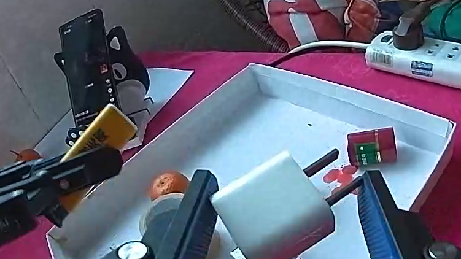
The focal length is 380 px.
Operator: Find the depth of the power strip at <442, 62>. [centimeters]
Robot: About 36 centimeters
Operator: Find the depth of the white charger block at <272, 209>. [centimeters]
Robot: About 10 centimeters
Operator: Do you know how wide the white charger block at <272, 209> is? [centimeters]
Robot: About 3 centimeters
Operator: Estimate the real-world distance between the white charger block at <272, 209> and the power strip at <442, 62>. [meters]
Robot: About 0.31 meters
